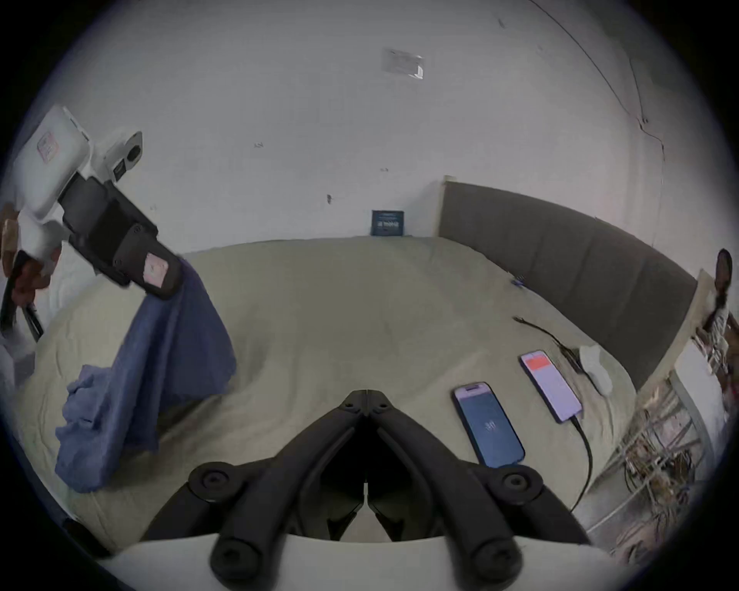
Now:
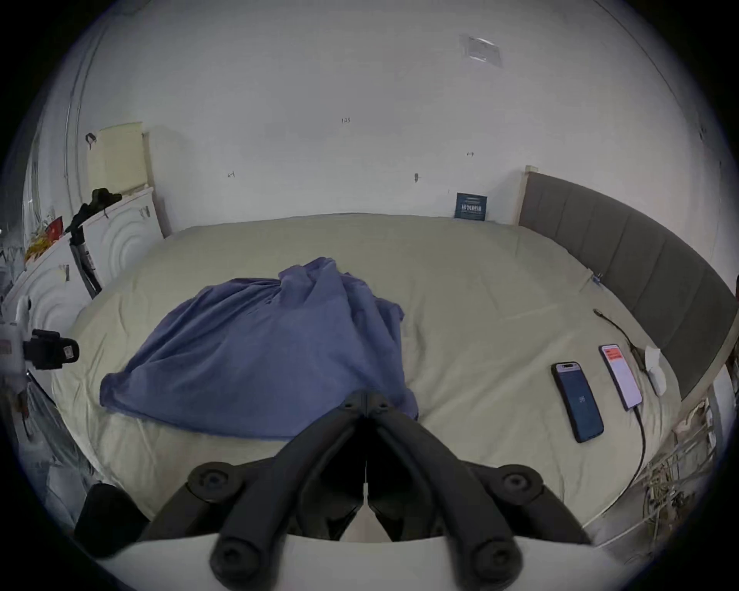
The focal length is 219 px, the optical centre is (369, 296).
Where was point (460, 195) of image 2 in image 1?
[375, 212]
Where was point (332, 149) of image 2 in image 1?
[245, 176]
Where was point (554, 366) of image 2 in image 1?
[454, 391]
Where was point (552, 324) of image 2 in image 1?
[456, 342]
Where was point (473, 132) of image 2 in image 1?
[387, 148]
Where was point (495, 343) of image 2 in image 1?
[379, 375]
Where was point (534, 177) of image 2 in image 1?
[451, 186]
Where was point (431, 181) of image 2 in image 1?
[344, 201]
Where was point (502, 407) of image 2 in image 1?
hidden
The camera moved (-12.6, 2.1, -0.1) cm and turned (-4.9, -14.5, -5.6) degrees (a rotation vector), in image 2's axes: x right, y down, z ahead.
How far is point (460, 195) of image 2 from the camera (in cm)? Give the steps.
Same point in image 1: (375, 212)
Lens distortion: too large to triangulate
Estimated depth: about 100.0 cm
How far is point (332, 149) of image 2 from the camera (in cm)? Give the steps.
Same point in image 1: (245, 176)
Lens distortion: too large to triangulate
Estimated depth: about 88.6 cm
